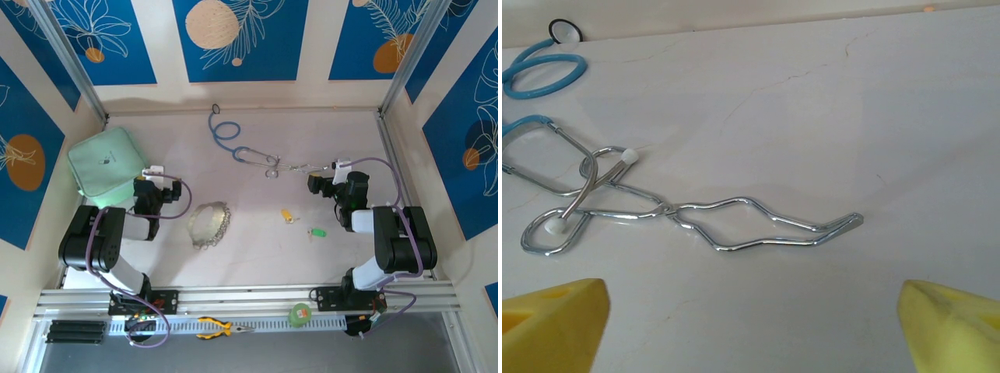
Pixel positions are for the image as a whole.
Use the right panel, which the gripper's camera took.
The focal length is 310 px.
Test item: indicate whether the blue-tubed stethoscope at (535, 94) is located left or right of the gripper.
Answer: Left
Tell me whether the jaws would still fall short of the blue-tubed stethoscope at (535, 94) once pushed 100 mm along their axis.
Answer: Yes
